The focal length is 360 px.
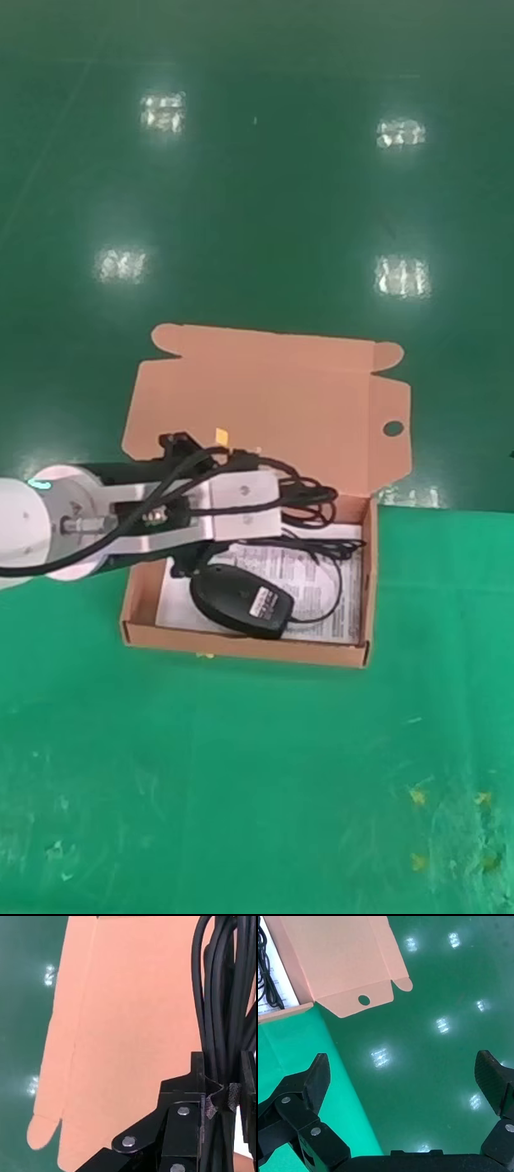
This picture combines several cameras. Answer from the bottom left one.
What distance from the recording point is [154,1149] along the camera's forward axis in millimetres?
107

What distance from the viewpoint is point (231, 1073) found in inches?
5.82

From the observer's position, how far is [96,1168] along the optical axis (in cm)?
9.8

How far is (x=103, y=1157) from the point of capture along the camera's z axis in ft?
0.33

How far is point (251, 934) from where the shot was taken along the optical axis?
0.441 feet
